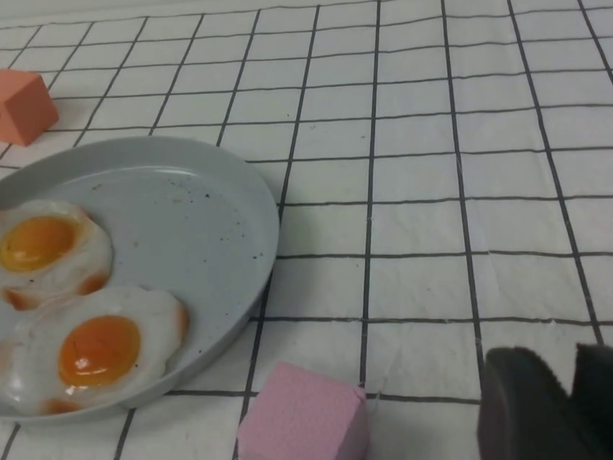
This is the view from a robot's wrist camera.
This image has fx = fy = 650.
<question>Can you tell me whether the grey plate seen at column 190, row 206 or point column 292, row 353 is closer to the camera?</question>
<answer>Point column 292, row 353</answer>
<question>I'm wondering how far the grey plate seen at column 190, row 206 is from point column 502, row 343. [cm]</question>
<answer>About 17.9 centimetres</answer>
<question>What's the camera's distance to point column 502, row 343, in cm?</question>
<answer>About 27.0 centimetres</answer>
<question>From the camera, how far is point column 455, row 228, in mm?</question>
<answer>About 322 millimetres</answer>
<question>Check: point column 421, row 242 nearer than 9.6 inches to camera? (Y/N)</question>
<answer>N</answer>
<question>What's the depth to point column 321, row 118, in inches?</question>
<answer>About 16.0 inches</answer>
